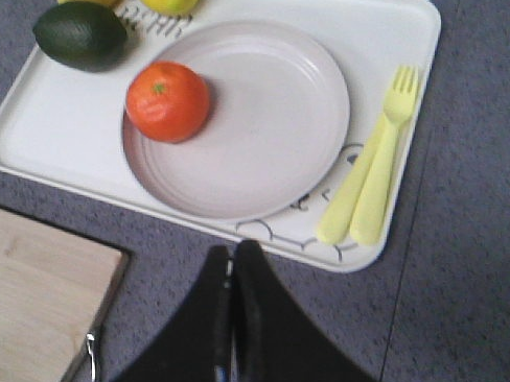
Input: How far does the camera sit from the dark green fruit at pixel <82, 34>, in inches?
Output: 18.3
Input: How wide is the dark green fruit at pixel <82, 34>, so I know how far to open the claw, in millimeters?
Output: 81
